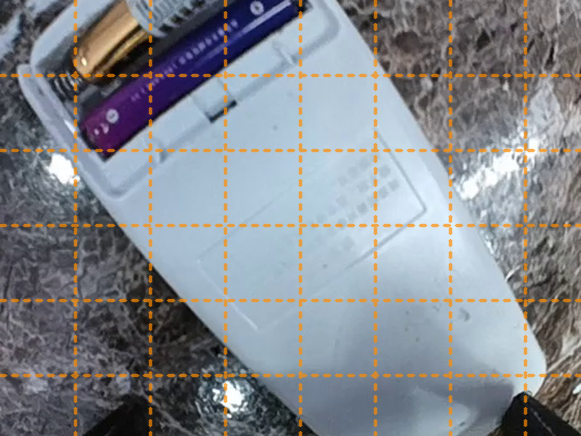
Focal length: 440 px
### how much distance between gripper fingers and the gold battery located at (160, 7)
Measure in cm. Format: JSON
{"answer_cm": 9.3}

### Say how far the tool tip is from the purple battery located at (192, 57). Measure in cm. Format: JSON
{"answer_cm": 8.3}

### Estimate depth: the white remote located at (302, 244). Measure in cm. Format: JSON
{"answer_cm": 7.6}

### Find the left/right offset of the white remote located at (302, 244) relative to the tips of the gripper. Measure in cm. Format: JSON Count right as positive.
{"right_cm": -0.5}

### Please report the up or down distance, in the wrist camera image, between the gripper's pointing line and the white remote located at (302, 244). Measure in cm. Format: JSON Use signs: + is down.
{"down_cm": -4.8}

